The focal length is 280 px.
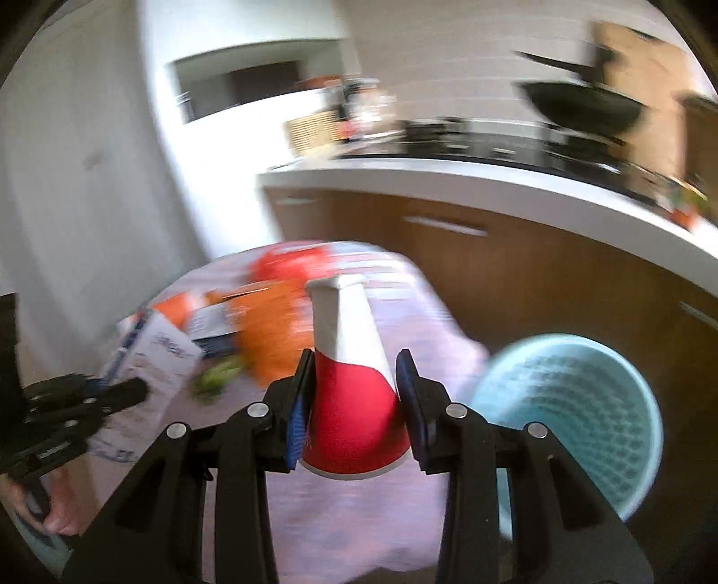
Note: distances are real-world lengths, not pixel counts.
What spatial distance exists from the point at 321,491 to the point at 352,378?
17.2cm

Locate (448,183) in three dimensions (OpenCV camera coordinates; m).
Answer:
(0.140, -0.169, 0.391)

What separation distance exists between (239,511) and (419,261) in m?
0.552

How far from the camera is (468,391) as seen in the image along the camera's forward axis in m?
0.272

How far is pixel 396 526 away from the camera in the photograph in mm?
158

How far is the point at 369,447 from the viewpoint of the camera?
0.082 meters

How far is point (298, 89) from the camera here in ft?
3.047

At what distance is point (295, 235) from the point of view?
2.954 feet

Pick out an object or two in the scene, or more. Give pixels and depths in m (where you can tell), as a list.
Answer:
- light blue mesh basket (570, 413)
- kitchen counter (449, 180): 0.388 m
- carton (153, 355)

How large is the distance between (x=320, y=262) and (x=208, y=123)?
2.291ft

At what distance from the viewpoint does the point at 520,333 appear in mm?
456

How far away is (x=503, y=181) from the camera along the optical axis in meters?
0.324

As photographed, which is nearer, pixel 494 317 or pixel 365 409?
pixel 365 409

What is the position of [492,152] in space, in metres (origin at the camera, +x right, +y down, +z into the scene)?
(0.257, -0.266, 0.437)

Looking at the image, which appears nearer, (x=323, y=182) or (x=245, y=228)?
(x=323, y=182)

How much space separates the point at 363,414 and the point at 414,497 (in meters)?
0.163

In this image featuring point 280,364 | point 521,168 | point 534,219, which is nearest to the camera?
point 280,364

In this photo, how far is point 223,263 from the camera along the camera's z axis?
0.525 metres
